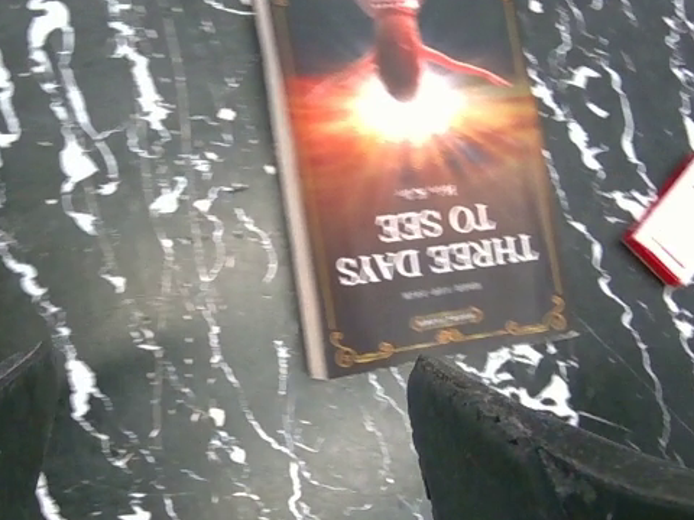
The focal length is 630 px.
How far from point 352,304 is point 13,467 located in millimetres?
211

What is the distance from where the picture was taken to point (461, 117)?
34.7 cm

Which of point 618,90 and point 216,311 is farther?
point 618,90

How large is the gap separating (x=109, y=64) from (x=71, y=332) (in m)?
0.137

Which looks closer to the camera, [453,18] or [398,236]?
[398,236]

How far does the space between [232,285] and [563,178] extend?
19.4 cm

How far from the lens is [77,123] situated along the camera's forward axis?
0.975ft

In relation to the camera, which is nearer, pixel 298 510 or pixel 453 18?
pixel 298 510

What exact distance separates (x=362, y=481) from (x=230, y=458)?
69 mm

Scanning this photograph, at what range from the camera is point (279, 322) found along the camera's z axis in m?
0.316

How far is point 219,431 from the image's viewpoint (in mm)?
301

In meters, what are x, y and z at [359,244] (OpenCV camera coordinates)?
(0.005, -0.007, 0.317)

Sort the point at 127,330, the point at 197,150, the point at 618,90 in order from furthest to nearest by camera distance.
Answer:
the point at 618,90 → the point at 197,150 → the point at 127,330

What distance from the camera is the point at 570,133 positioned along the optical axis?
1.238 feet

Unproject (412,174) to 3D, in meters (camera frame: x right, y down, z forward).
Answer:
(0.032, -0.044, 0.334)

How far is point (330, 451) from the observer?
317mm

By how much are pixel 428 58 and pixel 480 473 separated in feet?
0.908

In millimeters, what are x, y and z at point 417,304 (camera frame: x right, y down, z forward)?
(34, 23, 326)

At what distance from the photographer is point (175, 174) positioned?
0.309 metres

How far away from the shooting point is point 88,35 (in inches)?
11.97

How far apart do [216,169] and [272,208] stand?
0.035m

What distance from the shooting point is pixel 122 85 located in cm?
30.6

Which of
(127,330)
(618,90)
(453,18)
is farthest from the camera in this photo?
(618,90)
